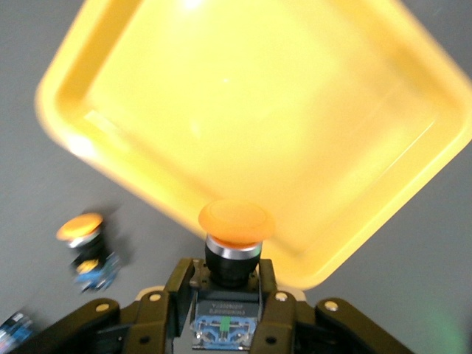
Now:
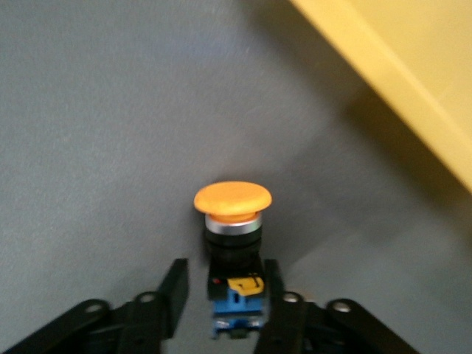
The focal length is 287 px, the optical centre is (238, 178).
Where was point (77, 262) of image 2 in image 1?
[15, 256]
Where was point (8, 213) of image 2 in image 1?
out of view
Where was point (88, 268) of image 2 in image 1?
[21, 259]
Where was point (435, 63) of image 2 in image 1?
[176, 155]
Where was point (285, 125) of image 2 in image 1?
[104, 188]
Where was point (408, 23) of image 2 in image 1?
[155, 137]
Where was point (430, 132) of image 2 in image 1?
[155, 198]
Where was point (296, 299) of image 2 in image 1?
on the gripper
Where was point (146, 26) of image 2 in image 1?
[25, 146]
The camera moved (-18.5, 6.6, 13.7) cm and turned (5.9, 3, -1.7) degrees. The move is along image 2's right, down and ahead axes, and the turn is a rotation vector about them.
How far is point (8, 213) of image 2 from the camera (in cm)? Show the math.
In image 1: out of view, so can't triangulate
Depth ≈ 16.0 cm
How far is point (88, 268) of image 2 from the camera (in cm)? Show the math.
In image 1: (21, 259)
Lens distortion: small
With the camera's turn undone = (21, 259) rotated by (-5.9, -3, 1.7) degrees = (-15, 289)
Parallax in x = -15 − 88 = -103 px
Pixels from centre = -15 − 238 = -253 px
Depth = (focal length × move right − pixels from centre × move ahead) ÷ parallax = (287 × (-18.5) − (-253) × 13.7) ÷ (-103) = (-5309.5 − (-3466.1)) ÷ (-103) = -1843.4 ÷ (-103) = 17.9 cm
